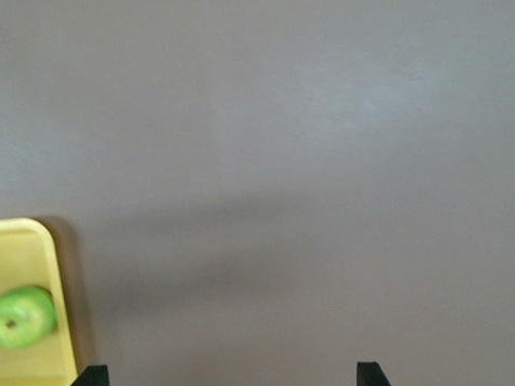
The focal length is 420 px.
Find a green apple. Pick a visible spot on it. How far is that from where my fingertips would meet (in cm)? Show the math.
Where the fingertips would meet: pixel (234, 371), depth: about 16.4 cm
Green apple: pixel (22, 319), depth: about 53.8 cm
Forward = object depth - fingertip depth = 53.8 - 16.4 = 37.4 cm
Right of the fingertips: about -29.9 cm
Down from the fingertips: about 7.1 cm
Straight-line distance = sqrt(forward^2 + right^2 + down^2) = sqrt(37.4^2 + (-29.9)^2 + 7.1^2) = 48.4 cm
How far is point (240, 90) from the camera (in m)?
0.530
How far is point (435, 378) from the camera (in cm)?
57.4
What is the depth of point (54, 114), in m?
0.557
